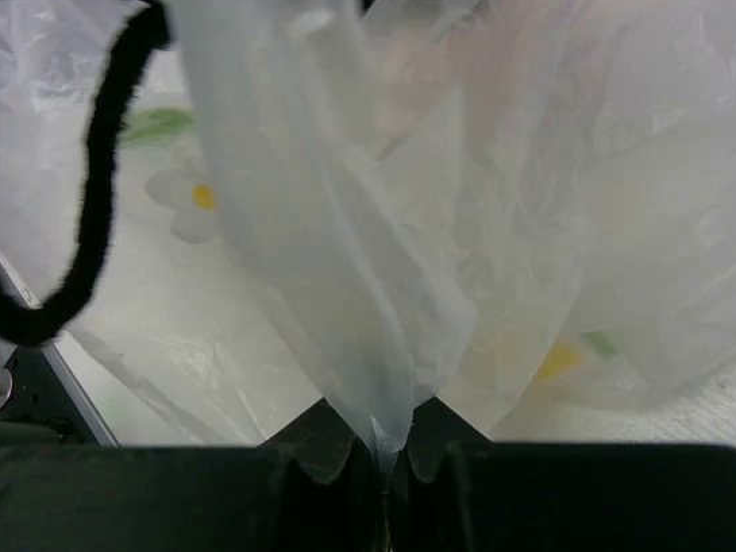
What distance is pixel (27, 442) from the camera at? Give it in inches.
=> approximately 12.1 in
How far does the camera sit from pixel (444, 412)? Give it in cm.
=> approximately 9.5 cm
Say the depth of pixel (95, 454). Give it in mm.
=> approximately 33 mm
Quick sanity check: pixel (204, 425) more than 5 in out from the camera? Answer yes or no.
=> yes
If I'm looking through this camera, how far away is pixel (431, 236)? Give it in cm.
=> approximately 22.2 cm
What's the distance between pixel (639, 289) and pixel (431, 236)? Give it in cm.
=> approximately 8.4 cm
